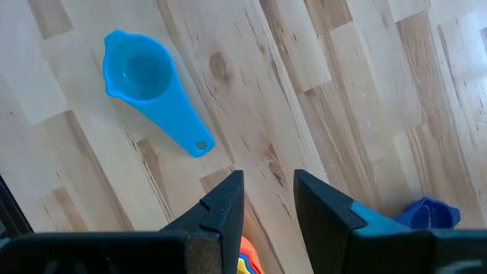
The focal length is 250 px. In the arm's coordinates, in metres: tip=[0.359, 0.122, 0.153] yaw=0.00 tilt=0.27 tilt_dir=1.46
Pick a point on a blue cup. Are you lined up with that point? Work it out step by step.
Blue cup: at (142, 81)
Spot straight below the gripper: (253, 141)
Offset right in the picture ~ -0.109 m
Offset up in the picture ~ 0.061 m
Picture right, in the arm's axes = (cos(yaw), sin(yaw)) = (cos(0.00), sin(0.00)) = (1.000, 0.000)
Picture up, in the arm's axes = (-sin(yaw), cos(yaw)) = (0.000, 1.000)
Move = offset right * picture right + offset up * picture up = -0.109 * (1.000, 0.000) + 0.061 * (0.000, 1.000) = (-0.109, 0.061) m
New position = tip + move = (0.359, 0.122) + (-0.109, 0.061) = (0.250, 0.183) m
Length of the move = sqrt((-0.109)**2 + 0.061**2) = 0.125 m
Lined up (within 0.02 m)? 0.125 >= 0.02, so no
